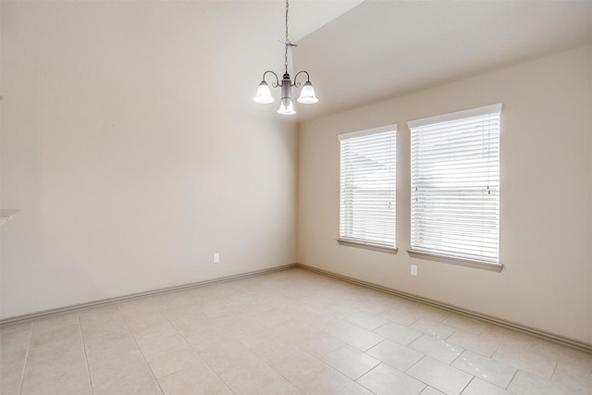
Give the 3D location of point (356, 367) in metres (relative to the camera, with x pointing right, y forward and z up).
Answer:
(0.45, 2.22, -1.26)

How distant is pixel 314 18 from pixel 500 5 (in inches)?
63.4

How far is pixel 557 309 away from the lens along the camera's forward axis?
2611 millimetres

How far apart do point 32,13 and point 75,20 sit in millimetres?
298

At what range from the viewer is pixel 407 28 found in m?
2.87

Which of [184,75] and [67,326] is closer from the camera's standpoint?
[67,326]

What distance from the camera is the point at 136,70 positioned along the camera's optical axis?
3346 mm

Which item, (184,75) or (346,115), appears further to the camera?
(346,115)

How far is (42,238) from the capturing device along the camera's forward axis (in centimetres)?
306

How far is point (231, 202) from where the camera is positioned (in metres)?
4.48

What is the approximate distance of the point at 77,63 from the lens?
10.1 ft

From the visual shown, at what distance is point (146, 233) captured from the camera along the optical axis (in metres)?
3.72

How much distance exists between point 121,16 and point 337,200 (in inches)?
133

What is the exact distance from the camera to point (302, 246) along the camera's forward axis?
520 cm

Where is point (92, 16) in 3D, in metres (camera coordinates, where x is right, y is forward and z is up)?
(-1.83, 2.70, 1.63)

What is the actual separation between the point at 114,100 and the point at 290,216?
303 centimetres

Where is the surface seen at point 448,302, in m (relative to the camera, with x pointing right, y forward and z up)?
(1.68, 3.30, -1.16)

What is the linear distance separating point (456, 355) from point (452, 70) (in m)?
2.70

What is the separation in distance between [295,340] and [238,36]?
3130 millimetres

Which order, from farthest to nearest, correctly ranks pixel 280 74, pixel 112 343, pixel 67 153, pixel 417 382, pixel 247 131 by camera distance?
1. pixel 247 131
2. pixel 280 74
3. pixel 67 153
4. pixel 112 343
5. pixel 417 382

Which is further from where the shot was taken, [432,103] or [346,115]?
[346,115]

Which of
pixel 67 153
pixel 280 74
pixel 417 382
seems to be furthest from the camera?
pixel 280 74

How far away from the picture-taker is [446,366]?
224 centimetres
